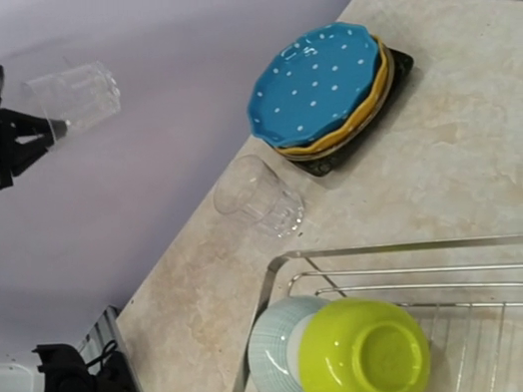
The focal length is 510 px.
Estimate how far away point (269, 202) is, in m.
0.64
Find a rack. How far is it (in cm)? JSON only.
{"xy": [460, 286], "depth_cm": 43.4}
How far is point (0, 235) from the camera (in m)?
0.79
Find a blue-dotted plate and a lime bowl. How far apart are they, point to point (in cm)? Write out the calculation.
Blue-dotted plate: at (320, 77), depth: about 64.1 cm
Lime bowl: at (362, 356), depth: about 36.4 cm
Offset in the image plane: about 30.2 cm
Depth offset = 64.1 - 36.4 = 27.7 cm
Straight-line distance = sqrt(offset in the image plane^2 + depth offset^2) = sqrt(30.2^2 + 27.7^2) = 41.0 cm
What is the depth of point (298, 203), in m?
0.65
